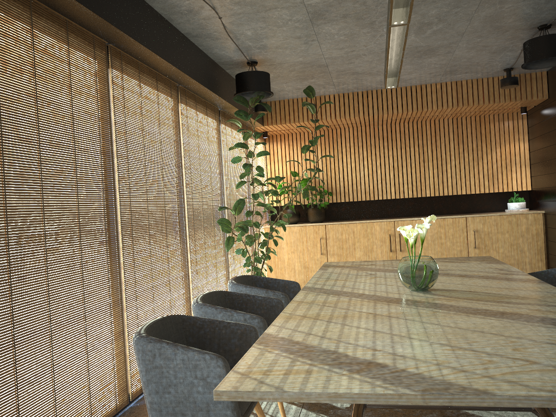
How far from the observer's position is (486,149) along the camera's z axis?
9.05 meters

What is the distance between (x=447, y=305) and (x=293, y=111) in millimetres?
5998

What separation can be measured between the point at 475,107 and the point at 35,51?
6867 mm

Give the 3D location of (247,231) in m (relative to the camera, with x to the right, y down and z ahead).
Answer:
(-0.40, 0.29, 6.30)

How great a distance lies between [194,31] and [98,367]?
3.39 metres

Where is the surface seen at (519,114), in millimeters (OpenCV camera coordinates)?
(4380, -1700, 8739)

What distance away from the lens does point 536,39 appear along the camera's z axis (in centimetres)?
540

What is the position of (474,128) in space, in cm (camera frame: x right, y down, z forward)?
(364, -147, 890)

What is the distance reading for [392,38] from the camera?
3.83 m

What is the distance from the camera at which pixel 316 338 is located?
2.42 meters

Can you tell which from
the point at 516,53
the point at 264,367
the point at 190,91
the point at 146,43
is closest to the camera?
the point at 264,367

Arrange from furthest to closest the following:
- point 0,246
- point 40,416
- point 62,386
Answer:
point 62,386 > point 40,416 > point 0,246

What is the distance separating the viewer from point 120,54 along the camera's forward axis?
427cm

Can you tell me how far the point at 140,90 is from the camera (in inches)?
180

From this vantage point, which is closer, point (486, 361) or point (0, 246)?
point (486, 361)

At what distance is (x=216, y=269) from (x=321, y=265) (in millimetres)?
2975

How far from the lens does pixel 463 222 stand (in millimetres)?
8385

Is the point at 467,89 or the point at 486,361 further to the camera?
the point at 467,89

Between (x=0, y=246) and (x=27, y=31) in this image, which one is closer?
(x=0, y=246)

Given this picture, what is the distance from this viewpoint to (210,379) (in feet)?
8.43

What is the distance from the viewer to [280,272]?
9054mm

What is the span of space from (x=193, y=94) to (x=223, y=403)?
4231 mm

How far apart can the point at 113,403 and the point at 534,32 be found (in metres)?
5.98
